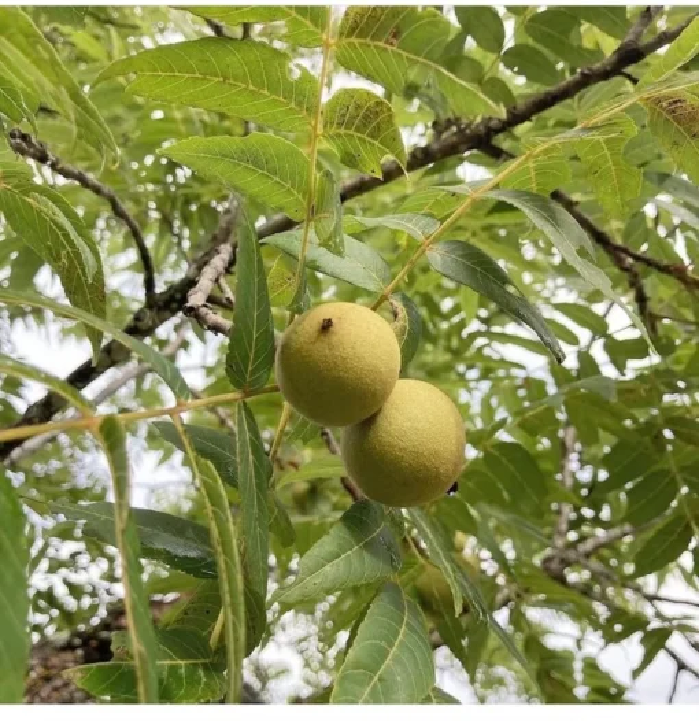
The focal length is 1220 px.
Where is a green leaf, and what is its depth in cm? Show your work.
Pixel: (132, 564)
Endpoints: (110, 416), (151, 701)
Apparent size = sqrt((151 - 110)**2 + (701 - 416)**2) = 288 px
Real size ~ 9.2 cm
Distance from the camera = focal length * real size / apparent size = 1220 * 9.2 / 288 = 39.0 cm
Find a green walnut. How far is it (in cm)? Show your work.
Pixel: (407, 447)
Endpoints: (365, 492), (450, 399)
Apparent size = sqrt((450 - 365)**2 + (492 - 399)**2) = 126 px
Real size ~ 5.3 cm
Distance from the camera = focal length * real size / apparent size = 1220 * 5.3 / 126 = 51.3 cm
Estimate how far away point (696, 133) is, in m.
0.552
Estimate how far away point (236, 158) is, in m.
0.505
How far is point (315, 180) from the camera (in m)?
0.507
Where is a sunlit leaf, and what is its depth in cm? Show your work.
Pixel: (387, 654)
Endpoints: (370, 702), (407, 599)
Apparent size = sqrt((407 - 370)**2 + (702 - 599)**2) = 109 px
Real size ~ 4.3 cm
Distance from the camera = focal length * real size / apparent size = 1220 * 4.3 / 109 = 48.1 cm
